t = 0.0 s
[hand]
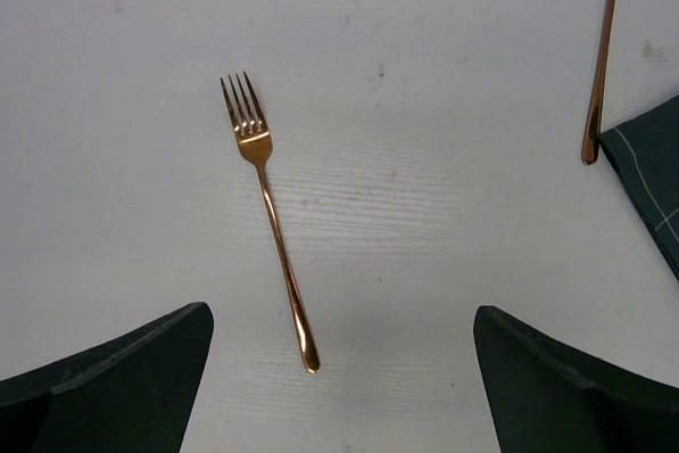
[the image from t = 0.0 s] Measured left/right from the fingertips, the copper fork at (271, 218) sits 57 millimetres to the left.
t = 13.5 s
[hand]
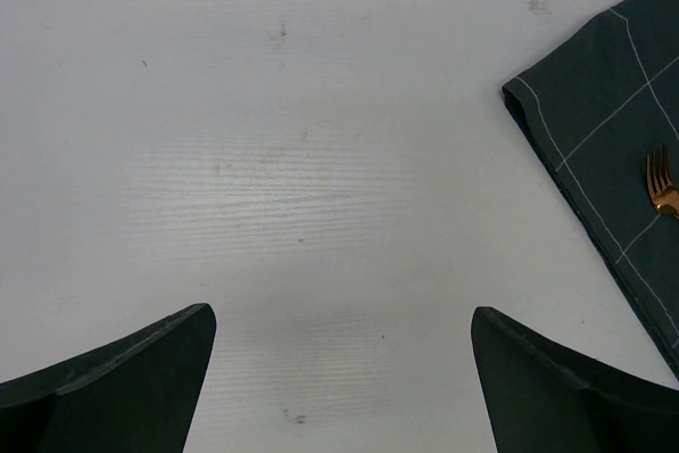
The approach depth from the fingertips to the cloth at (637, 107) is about 230 millimetres.
